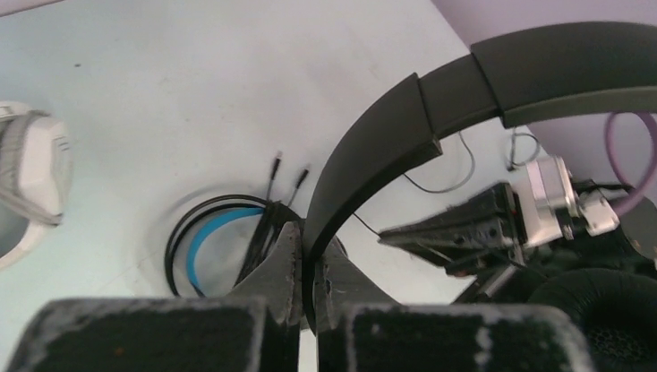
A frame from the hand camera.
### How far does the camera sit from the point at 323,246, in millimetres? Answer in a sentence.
As far as I can tell, the point at 323,246 is 101 mm from the camera.

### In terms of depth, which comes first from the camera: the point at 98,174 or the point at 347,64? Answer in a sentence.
In this photo, of the point at 98,174 and the point at 347,64, the one closer to the camera is the point at 98,174.

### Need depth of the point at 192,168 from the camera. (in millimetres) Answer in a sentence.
Looking through the camera, the point at 192,168 is about 538 mm away.

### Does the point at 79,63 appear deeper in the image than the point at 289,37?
no

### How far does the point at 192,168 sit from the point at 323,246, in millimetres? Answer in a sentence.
The segment joining the point at 323,246 and the point at 192,168 has a length of 479 mm.

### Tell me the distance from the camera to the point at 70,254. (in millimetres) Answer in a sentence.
From where the picture was taken, the point at 70,254 is about 454 mm away.

